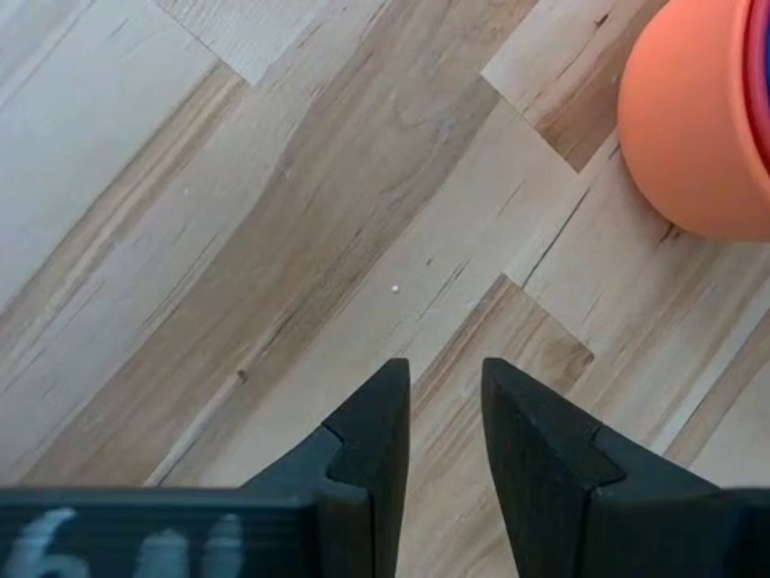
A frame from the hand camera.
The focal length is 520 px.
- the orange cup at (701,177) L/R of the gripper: right
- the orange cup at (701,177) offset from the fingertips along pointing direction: 1.6 in
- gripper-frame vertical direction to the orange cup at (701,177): up
